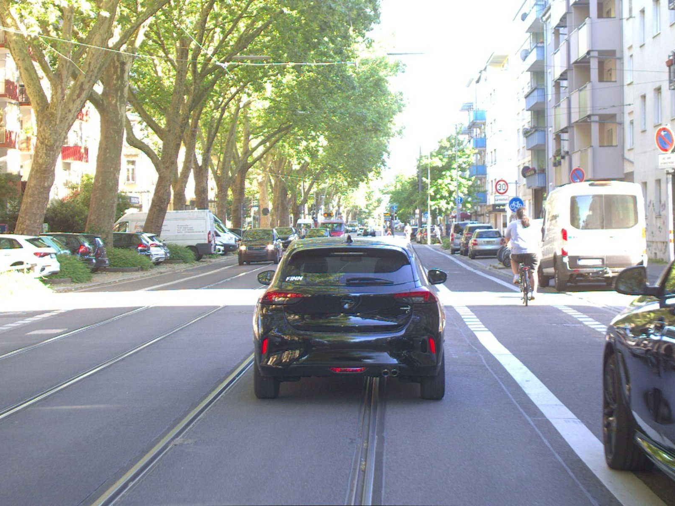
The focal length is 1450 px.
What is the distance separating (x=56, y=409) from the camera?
12.4m

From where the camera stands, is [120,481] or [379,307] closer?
[120,481]

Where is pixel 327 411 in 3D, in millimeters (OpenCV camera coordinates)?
(-86, 1312, 12016)

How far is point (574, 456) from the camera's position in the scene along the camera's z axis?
393 inches

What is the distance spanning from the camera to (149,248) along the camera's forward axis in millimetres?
55155

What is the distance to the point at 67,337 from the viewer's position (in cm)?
2009

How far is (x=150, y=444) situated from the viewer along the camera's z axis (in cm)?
1030

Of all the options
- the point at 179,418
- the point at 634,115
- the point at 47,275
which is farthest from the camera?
the point at 634,115

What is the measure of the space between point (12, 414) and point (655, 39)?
49236 mm

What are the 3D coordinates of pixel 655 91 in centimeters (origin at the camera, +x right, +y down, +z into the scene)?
(1266, -641, 5775)

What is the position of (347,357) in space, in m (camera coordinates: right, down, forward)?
(0.08, 0.86, 11.94)

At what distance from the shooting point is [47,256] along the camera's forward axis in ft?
127

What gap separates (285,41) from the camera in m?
68.5

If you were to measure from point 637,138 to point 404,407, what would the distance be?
52564 mm

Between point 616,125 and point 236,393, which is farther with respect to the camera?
point 616,125

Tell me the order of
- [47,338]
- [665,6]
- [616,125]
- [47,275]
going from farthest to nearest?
[616,125]
[665,6]
[47,275]
[47,338]

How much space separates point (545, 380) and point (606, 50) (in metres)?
50.2

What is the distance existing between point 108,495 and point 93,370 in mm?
7299

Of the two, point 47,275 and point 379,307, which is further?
point 47,275

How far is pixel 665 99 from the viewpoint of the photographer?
55.6m

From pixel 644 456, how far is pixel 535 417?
2.92 metres

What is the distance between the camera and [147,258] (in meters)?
53.9

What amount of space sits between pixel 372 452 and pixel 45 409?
3563 millimetres
